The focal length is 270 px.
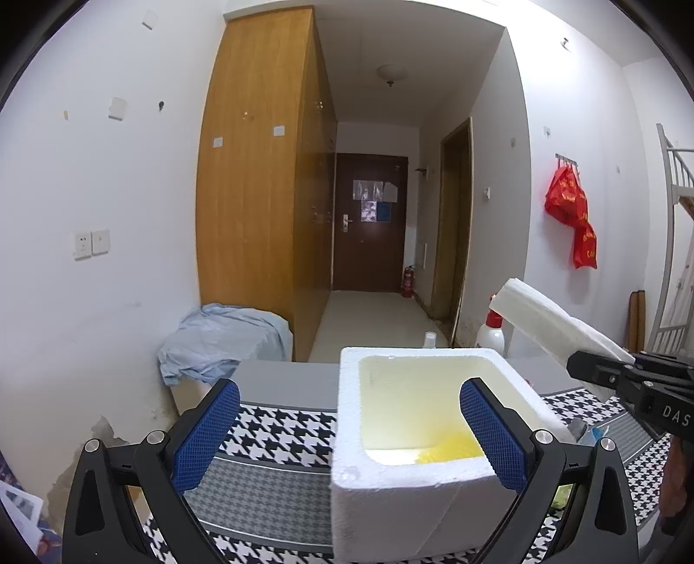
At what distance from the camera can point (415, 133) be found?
3.34 metres

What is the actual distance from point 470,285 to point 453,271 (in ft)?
2.71

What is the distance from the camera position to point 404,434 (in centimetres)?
29.9

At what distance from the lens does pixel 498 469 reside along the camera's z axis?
0.07 m

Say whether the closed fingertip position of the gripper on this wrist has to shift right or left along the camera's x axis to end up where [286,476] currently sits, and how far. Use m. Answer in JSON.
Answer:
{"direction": "left", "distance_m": 0.079}

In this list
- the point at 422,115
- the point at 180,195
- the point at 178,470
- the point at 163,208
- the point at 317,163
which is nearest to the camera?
the point at 178,470

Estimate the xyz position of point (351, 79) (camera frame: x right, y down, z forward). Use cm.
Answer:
(2.6, -227.3, 202.1)

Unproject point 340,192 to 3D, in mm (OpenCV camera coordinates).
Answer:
(-119, -1576, 3633)

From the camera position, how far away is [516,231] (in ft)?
4.29

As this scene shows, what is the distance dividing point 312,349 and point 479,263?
1.51 metres

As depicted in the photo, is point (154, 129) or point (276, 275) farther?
point (276, 275)

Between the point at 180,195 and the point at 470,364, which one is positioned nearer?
the point at 470,364

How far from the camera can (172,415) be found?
1086 mm

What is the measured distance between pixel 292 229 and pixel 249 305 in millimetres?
499

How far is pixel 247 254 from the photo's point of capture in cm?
136.9

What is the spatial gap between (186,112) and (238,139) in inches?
14.26

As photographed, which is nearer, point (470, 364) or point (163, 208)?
point (470, 364)

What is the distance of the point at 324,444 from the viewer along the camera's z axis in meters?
0.34

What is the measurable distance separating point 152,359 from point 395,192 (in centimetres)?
359.3

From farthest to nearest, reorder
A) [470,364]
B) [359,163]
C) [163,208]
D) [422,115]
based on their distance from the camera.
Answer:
1. [359,163]
2. [422,115]
3. [163,208]
4. [470,364]

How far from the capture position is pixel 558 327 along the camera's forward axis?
0.14 meters

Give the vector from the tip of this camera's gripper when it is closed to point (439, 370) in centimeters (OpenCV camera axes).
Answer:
(9.9, 4.0, 14.2)

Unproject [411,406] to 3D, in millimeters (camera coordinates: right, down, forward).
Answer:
(72, 121, 286)

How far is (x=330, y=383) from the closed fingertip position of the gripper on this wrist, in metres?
0.38

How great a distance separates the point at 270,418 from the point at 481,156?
2.13 m

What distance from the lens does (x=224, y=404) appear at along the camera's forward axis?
0.303 feet

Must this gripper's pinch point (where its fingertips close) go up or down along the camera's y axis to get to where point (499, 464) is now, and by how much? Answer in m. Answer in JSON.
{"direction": "down", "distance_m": 0.021}
